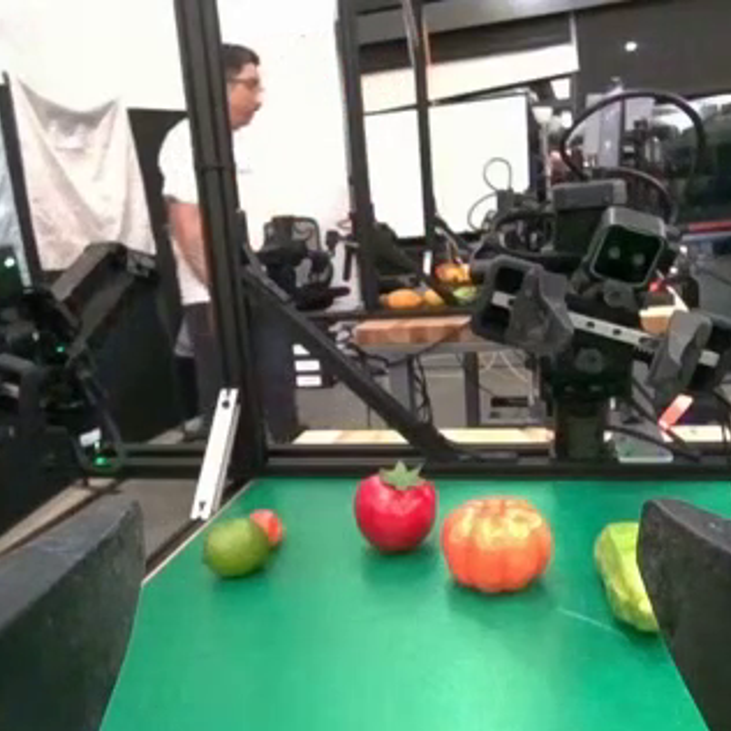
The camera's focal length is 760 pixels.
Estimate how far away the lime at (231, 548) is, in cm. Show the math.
Physical span: about 5.4 cm
Edges: (204, 548), (269, 548)
Span in the image = 269 - 204 = 65 px
Distance from the camera = focal length * physical span / span in the image = 760 * 5.4 / 65 = 63.1 cm
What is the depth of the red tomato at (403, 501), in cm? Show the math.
Physical span: about 6.7 cm
Edges: (367, 538), (424, 481)
Span in the image = sqrt((424 - 367)^2 + (538 - 481)^2) = 81 px
Distance from the camera = focal length * physical span / span in the image = 760 * 6.7 / 81 = 62.9 cm
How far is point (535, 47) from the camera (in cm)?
352.2
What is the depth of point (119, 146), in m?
3.425
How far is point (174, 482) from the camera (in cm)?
89.8
